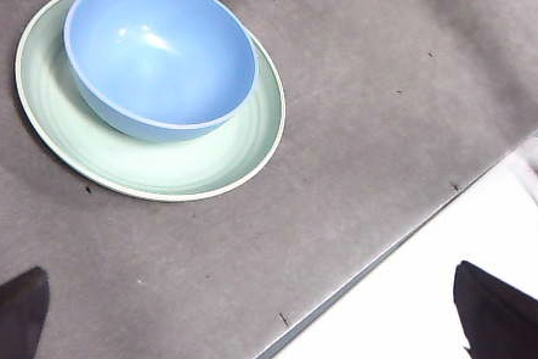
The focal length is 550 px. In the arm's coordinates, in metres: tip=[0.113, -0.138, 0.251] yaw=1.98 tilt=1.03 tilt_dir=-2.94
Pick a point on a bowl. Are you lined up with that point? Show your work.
Bowl: pixel (159, 50)
Spot straight below the gripper: below the image
Error right in the image ≈ -0.008 m
Error up in the image ≈ 0.277 m
Image right, in the arm's axes = (cos(yaw), sin(yaw)) = (cos(1.98), sin(1.98)) = (-0.398, 0.917)
Image up, in the arm's axes = (-sin(yaw), cos(yaw)) = (-0.917, -0.398)
Move = error right · image right + error up · image up = -0.008 · (-0.398, 0.917) + 0.277 · (-0.917, -0.398) = (-0.251, -0.118) m
New position = tip + move = (0.113, -0.138) + (-0.251, -0.118) = (-0.138, -0.256) m
Length of the move = √((-0.251)² + (-0.118)²) = 0.277 m
Lined up (within 0.02 m)? 0.277 ≥ 0.02, so no
